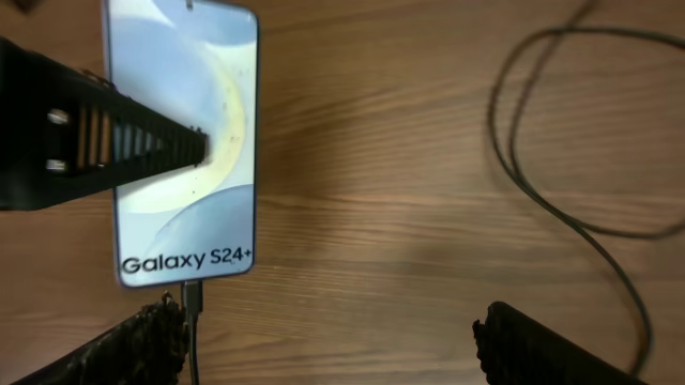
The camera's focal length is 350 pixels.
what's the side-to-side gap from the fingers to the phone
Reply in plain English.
Measured sideways from the fingers, the position of the phone is 80 millimeters to the left.
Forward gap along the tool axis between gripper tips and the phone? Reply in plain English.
Along where the gripper points, the separation between its tips and the phone is 117 millimeters.
